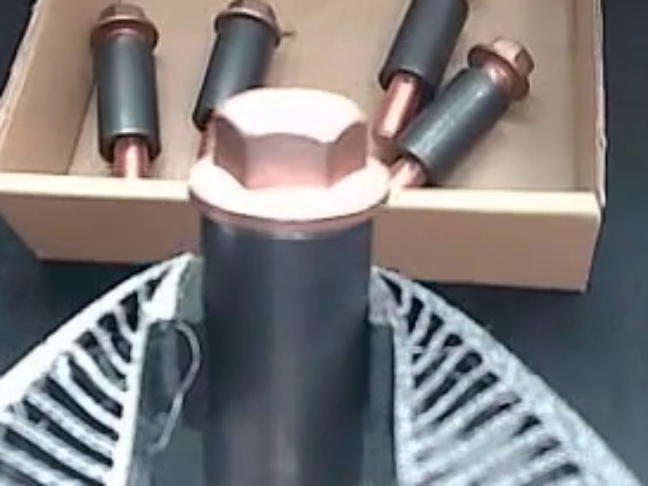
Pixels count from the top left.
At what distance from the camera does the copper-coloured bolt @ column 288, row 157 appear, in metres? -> 0.113
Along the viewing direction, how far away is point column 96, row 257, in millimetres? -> 301
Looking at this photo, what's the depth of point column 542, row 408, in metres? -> 0.106
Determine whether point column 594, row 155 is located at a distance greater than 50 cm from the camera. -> no
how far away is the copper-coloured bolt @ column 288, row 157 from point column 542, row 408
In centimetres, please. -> 3.6
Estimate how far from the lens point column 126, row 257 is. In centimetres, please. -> 29.9
